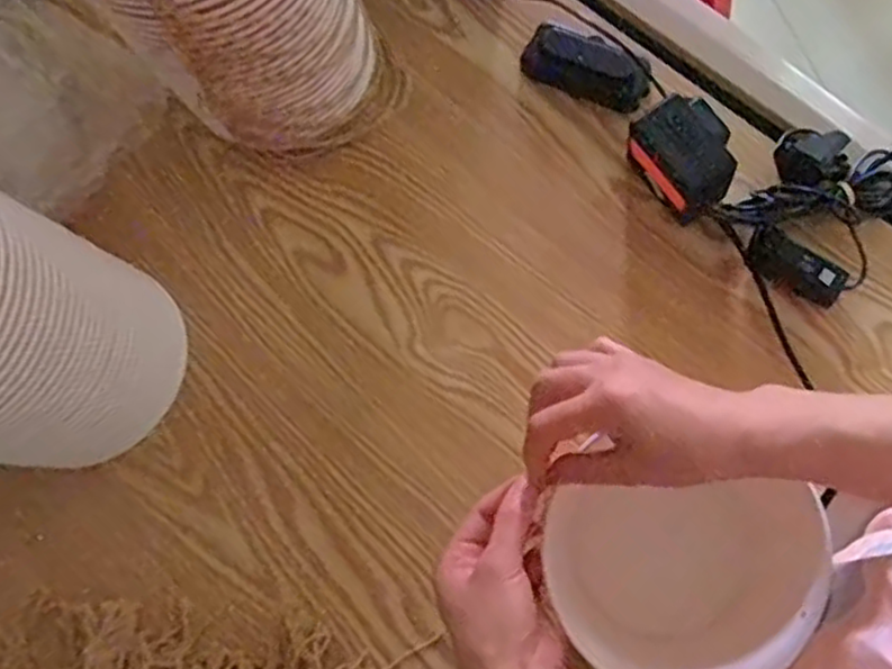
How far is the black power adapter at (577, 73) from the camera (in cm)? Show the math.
Edge pixels: (524, 46), (650, 90)
Physical size ≈ 11.4 cm
Apparent size = √((650 - 524)² + (90 - 46)²) = 133 px
Focal length ≈ 790 px
Distance from the camera = focal length · physical size / apparent size = 790 · 11.4 / 133 = 67.7 cm
